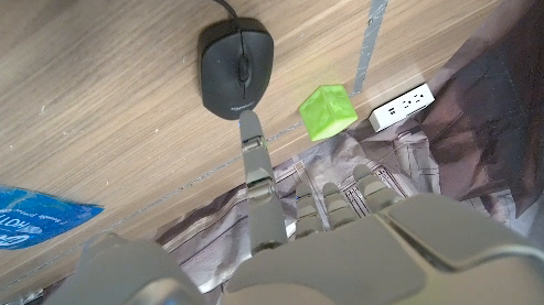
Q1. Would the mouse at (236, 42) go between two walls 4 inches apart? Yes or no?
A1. yes

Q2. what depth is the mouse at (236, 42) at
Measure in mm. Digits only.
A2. 163

